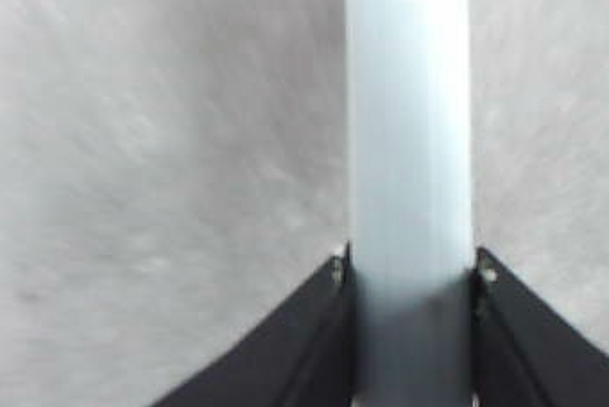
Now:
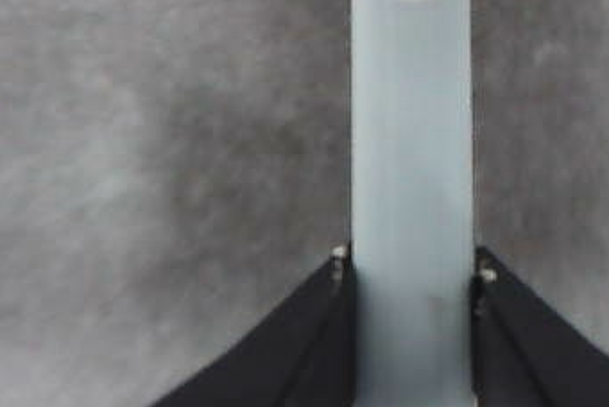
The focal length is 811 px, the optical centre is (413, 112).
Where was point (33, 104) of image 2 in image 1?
[242, 193]
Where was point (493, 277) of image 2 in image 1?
on the gripper
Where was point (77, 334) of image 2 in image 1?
hidden
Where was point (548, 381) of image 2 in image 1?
on the gripper
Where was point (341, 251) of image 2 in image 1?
on the gripper
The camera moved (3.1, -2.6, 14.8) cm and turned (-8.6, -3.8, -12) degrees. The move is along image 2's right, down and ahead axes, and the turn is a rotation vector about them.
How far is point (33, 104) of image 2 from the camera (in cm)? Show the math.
In image 1: (242, 193)
Lens distortion: small
Corrected for the turn = (242, 193) rotated by (8.6, 3.8, 12) degrees = (297, 40)
Shift in x = 297 - 33 = 264 px
Pixels from centre = 297 - 413 = -116 px
Depth = (focal length * move right - pixels from centre * move ahead) / shift = (811 * 3.1 - (-116) * 14.8) / 264 = (2514.1 - (-1716.8)) / 264 = 4230.9 / 264 = 16.0 cm
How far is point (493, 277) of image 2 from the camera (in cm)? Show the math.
In image 1: it moves with the camera, so can't triangulate
Depth by eye: about 11.8 cm
